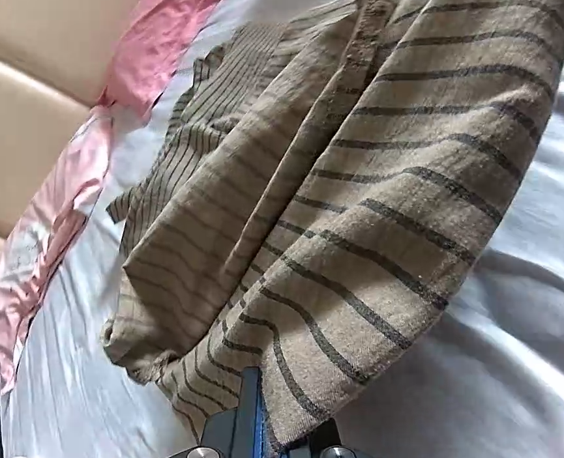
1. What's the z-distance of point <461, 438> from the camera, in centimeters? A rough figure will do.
Depth: 16 cm.
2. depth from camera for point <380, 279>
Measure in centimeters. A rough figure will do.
Maybe 10 cm.
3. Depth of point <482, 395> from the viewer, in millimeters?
Its depth is about 166 mm.
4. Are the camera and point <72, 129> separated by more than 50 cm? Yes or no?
yes
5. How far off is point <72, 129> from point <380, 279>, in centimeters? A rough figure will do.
It comes to 116 cm.
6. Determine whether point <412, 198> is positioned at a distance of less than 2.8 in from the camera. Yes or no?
no
